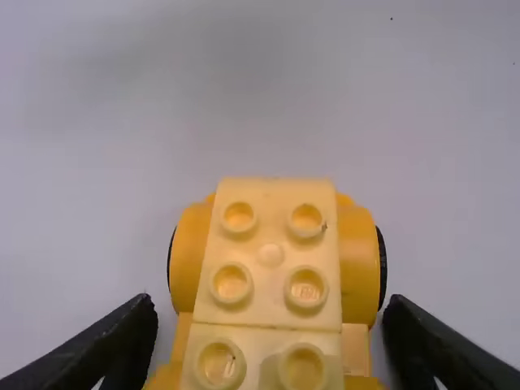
- the light yellow block near x=270, y=274 aperture needed: 3.1 cm
